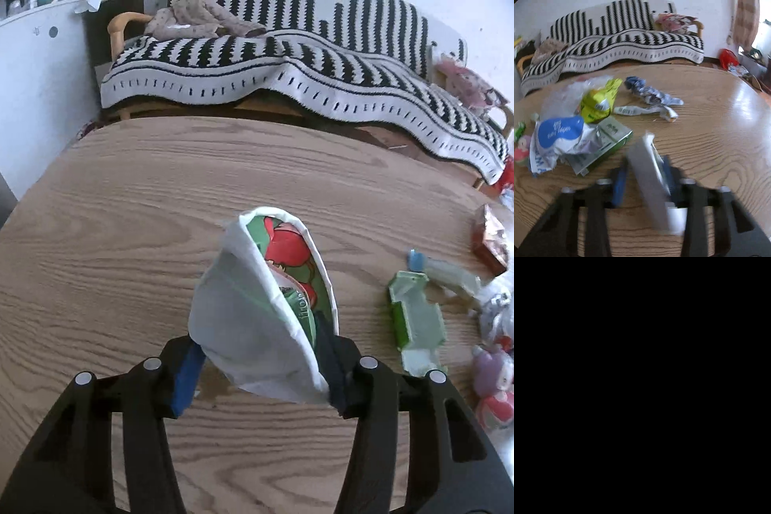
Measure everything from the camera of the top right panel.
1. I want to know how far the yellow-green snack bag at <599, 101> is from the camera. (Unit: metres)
The camera is 0.166 metres from the yellow-green snack bag at <599, 101>.
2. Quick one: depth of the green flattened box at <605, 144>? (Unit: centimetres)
Maybe 16.1 centimetres.
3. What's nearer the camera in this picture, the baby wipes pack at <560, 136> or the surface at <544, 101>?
The baby wipes pack at <560, 136> is in front.
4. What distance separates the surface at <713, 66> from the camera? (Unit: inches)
Somewhere near 59.4 inches.
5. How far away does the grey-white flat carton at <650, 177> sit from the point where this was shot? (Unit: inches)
Roughly 4.1 inches from the viewpoint.
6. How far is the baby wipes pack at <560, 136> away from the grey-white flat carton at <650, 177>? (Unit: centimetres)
Looks like 11.5 centimetres.
